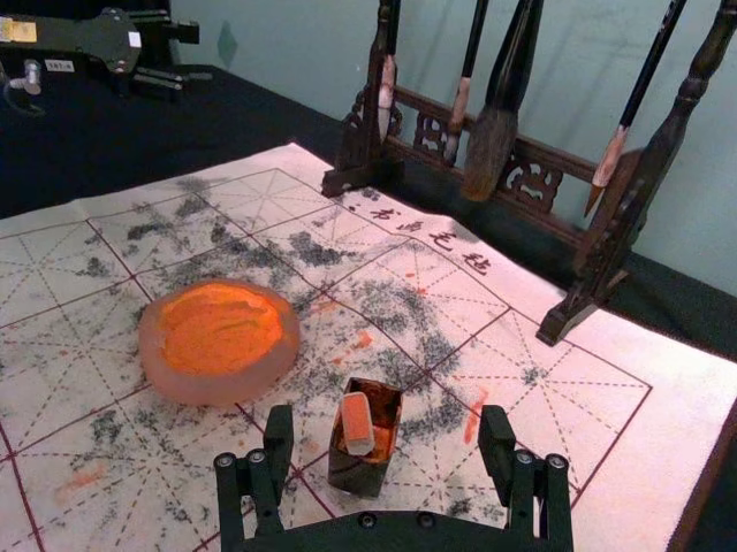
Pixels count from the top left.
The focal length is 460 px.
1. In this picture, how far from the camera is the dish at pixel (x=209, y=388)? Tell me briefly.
9.6 in from the camera.
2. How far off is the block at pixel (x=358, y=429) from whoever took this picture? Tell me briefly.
It's 6.8 in away.
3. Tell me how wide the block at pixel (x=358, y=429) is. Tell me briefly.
Something like 0.4 in.
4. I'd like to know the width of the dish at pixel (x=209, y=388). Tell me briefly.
Close to 3.7 in.
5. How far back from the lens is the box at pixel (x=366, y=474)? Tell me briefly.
Approximately 7.7 in.
